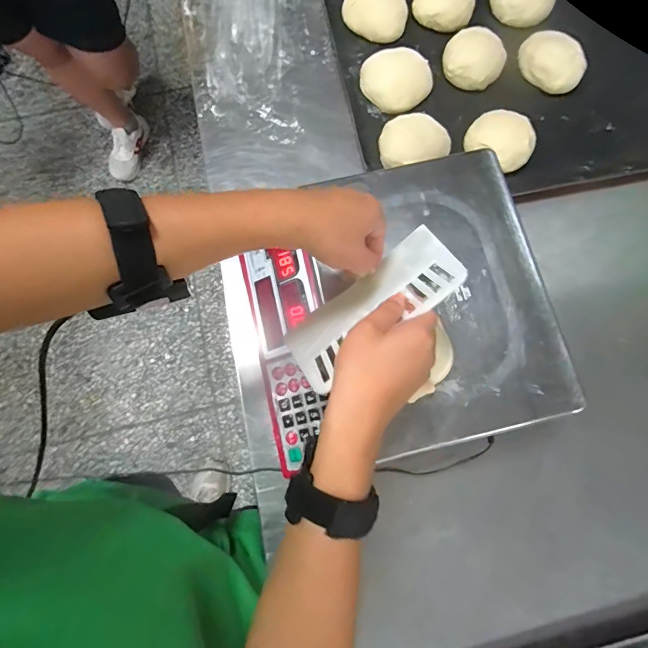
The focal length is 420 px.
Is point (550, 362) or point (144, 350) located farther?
point (144, 350)

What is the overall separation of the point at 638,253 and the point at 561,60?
28.2 centimetres

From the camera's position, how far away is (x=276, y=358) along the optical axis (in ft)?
1.553

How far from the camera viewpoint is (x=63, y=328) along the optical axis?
1295mm

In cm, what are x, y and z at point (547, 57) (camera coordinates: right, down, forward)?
(30.8, -36.6, 58.0)

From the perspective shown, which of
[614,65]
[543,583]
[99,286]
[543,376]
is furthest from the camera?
[614,65]

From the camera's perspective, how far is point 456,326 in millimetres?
419

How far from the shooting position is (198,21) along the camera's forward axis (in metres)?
0.637

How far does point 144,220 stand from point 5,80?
175.4 centimetres

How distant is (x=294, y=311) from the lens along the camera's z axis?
1.550ft

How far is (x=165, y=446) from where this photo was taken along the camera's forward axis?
1.238m

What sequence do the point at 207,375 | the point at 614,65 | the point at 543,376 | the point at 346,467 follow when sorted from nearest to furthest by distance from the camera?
the point at 346,467 < the point at 543,376 < the point at 614,65 < the point at 207,375

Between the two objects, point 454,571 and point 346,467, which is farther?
point 454,571

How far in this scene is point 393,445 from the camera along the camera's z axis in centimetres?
39.2

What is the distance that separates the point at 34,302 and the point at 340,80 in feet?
1.795

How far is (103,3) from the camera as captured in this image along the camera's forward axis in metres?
0.926

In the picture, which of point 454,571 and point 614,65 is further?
point 614,65

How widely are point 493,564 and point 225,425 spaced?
953 millimetres

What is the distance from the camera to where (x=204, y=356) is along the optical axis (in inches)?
51.63

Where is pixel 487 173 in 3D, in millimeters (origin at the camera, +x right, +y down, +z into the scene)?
(177, -164, 458)

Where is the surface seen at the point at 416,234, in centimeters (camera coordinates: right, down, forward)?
(8.8, -8.5, 40.1)

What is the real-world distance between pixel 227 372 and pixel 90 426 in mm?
425

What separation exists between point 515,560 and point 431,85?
0.613 m
